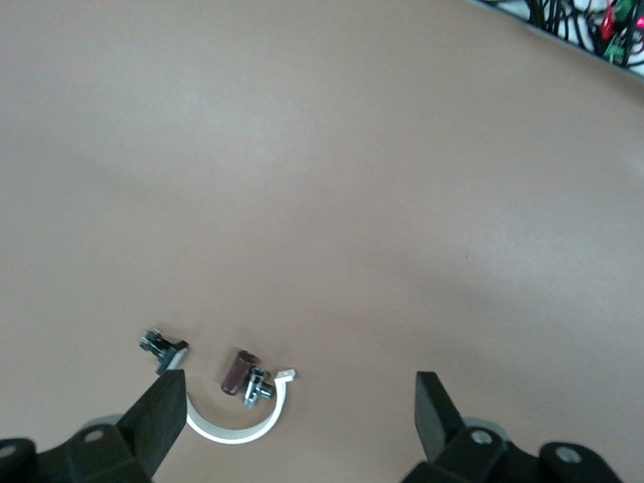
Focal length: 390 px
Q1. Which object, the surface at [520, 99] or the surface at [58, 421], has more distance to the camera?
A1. the surface at [58, 421]

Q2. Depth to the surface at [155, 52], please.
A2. about 21.0 in

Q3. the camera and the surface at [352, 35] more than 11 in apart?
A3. yep

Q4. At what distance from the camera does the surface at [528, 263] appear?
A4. about 21.8 in

